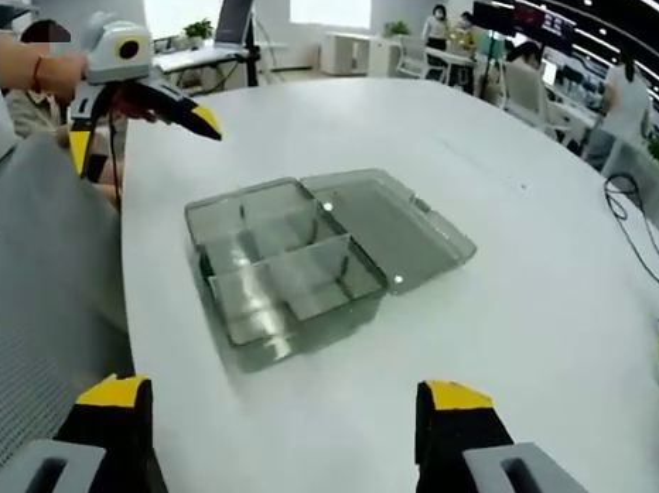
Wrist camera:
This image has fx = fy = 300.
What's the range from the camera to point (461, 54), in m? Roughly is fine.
3.04
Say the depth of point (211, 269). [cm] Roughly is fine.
21
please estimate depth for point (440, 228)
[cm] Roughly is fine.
30
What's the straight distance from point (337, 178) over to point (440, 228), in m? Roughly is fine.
0.13
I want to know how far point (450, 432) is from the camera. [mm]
102
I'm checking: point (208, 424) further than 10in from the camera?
No.
